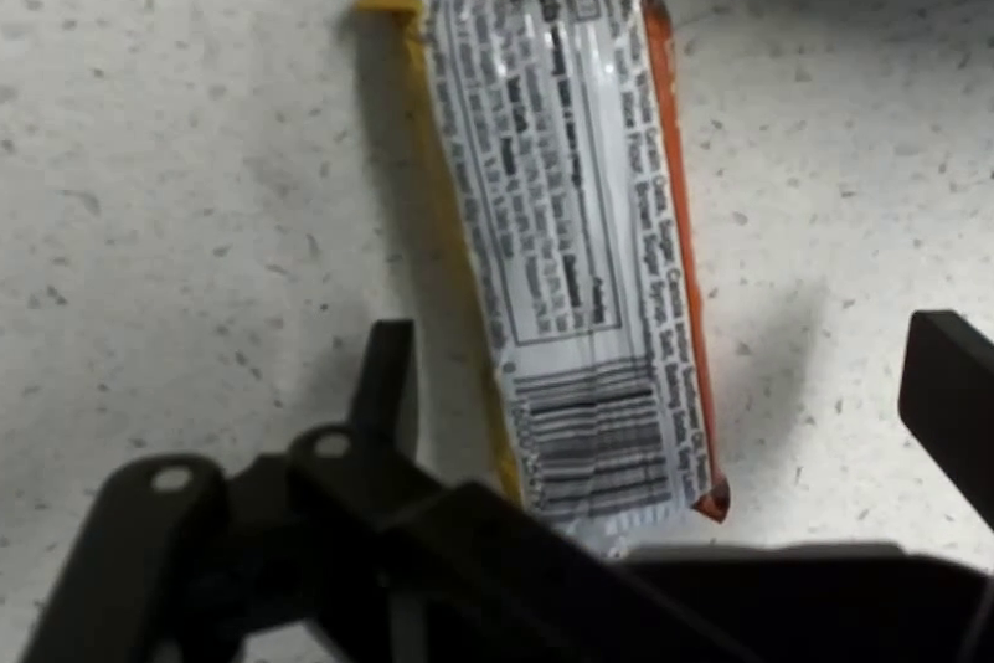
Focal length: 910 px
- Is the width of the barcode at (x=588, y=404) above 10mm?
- yes
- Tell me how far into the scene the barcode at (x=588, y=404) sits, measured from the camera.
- 156mm
